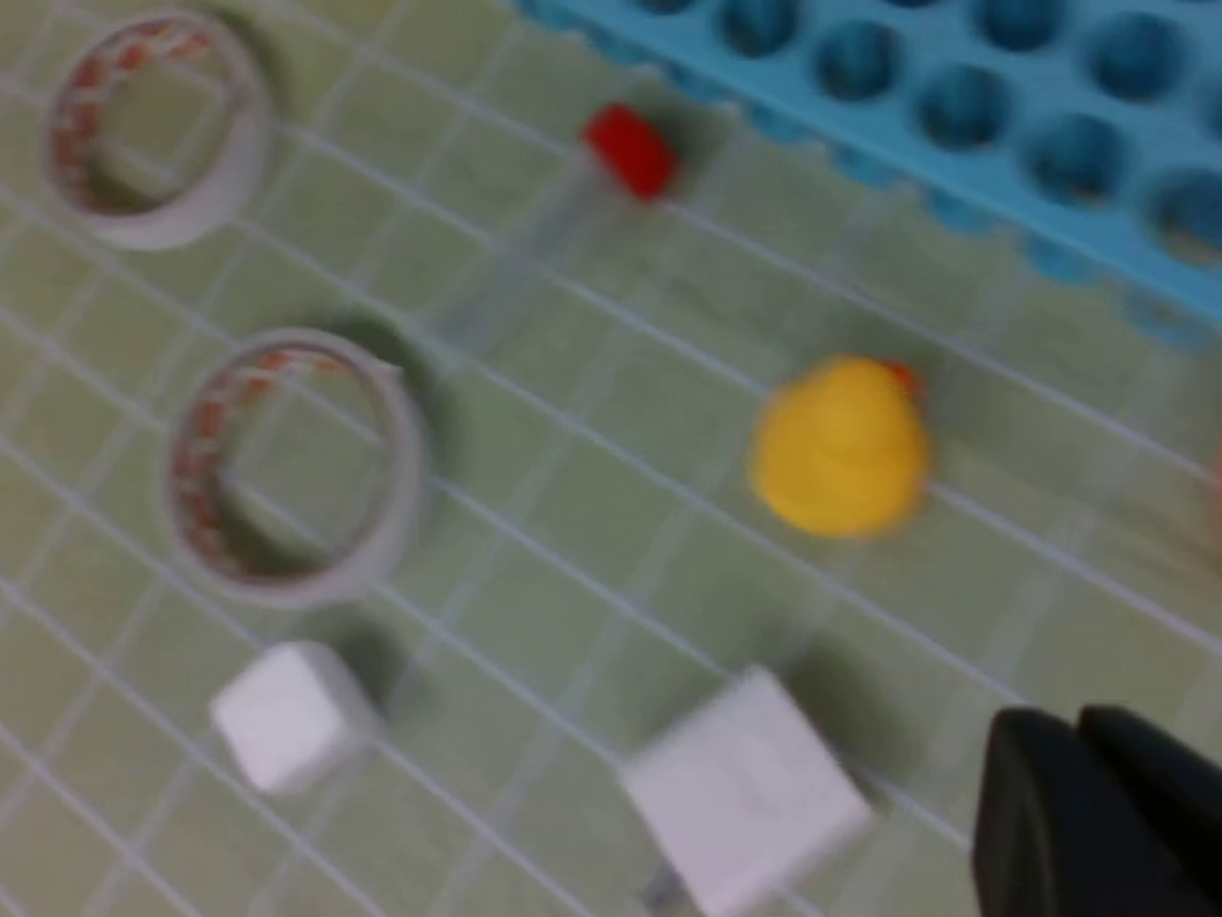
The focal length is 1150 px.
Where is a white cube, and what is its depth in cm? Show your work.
Pixel: (294, 715)
Edge pixels: (252, 663), (329, 767)
Apparent size = sqrt((329 - 252)^2 + (767 - 663)^2) = 129 px
Physical size: about 4.1 cm
Depth = focal length * physical size / apparent size = 1150 * 4.1 / 129 = 36.6 cm
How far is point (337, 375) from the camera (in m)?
0.398
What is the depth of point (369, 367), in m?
0.379
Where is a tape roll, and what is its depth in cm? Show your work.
Pixel: (172, 224)
Edge pixels: (78, 215), (246, 47)
Apparent size = sqrt((246 - 78)^2 + (215 - 47)^2) = 238 px
Physical size: about 8.7 cm
Depth = focal length * physical size / apparent size = 1150 * 8.7 / 238 = 42.0 cm
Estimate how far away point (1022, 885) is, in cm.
10.0
